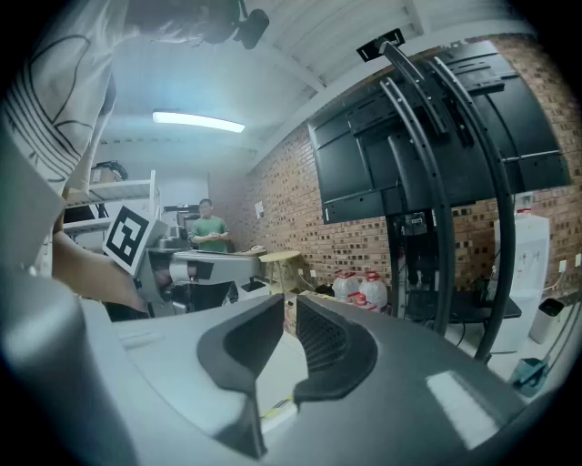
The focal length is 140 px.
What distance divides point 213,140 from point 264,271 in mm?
2597

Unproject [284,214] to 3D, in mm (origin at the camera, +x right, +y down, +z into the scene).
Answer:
(-155, -218, 2030)

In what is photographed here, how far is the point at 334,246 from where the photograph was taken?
148.0cm

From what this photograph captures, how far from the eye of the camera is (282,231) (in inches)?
83.33

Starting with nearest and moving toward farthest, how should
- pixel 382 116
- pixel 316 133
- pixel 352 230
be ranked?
pixel 382 116 < pixel 316 133 < pixel 352 230

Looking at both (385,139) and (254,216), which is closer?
(385,139)

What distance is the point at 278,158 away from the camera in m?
1.991

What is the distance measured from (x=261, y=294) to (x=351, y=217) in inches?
82.18

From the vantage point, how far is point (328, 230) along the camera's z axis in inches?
59.52

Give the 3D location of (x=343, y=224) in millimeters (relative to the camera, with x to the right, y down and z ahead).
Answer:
(503, -47, 1372)

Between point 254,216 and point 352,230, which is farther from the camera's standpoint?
point 254,216

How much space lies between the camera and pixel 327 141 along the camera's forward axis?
63.4 cm

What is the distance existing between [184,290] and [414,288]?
1006 millimetres

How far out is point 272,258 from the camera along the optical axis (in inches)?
59.01

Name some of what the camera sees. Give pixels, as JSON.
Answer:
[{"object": "person", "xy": [211, 232]}, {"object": "stand", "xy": [436, 183]}]

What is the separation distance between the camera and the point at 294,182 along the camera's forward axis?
180.9 centimetres

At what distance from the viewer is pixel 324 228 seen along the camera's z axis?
1.552m

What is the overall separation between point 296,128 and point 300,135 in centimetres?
15.9
